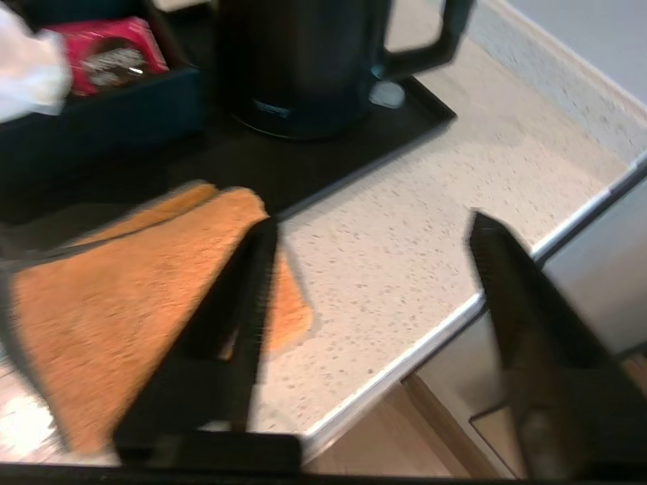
In this image, the depth of the point at (106, 205) is roughly 12 inches.
From the lens, the point at (267, 179) is about 13 inches away.
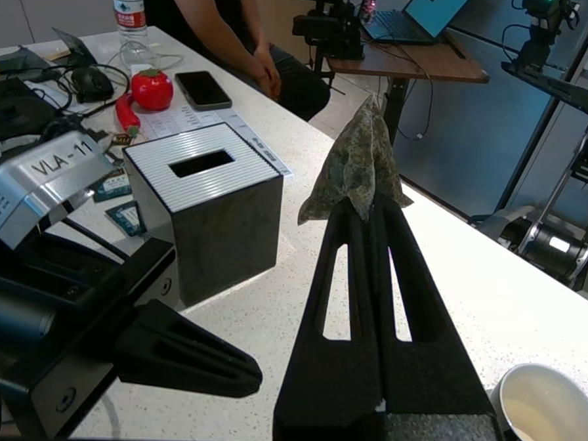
In this image, the depth of the point at (494, 179) is roughly 63 inches.
From the lens, the point at (184, 424) is about 17 inches away.
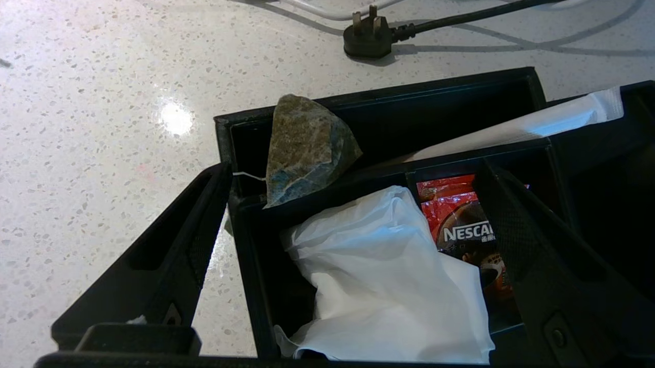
In this image, the depth of the point at (114, 51) is roughly 10 inches.
From the lens, the point at (375, 205) is about 5 inches away.
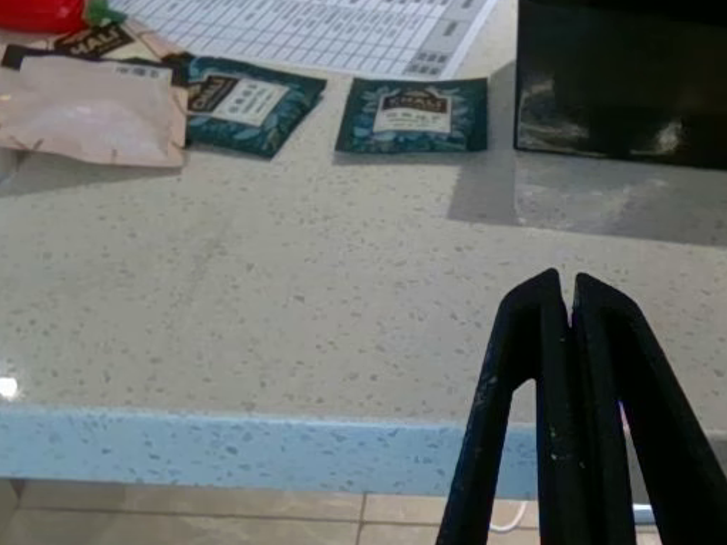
In this image, the depth of the point at (569, 246) is roughly 16 inches.
From the lens, the point at (490, 232) is about 17 inches away.
